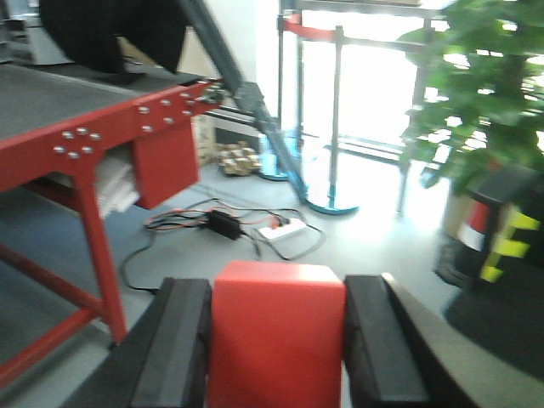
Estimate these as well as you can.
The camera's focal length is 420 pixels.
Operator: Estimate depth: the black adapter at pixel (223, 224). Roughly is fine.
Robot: about 6 feet
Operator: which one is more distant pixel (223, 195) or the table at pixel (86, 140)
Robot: pixel (223, 195)
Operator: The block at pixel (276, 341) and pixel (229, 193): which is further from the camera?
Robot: pixel (229, 193)
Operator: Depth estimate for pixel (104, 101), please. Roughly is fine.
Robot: about 4 feet
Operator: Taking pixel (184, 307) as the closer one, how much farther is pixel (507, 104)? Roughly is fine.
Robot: about 4 feet
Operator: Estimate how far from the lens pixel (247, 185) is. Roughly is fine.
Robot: about 8 feet
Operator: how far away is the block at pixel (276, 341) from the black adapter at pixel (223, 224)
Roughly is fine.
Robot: about 6 feet
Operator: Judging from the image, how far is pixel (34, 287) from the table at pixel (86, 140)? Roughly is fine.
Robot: about 3 feet
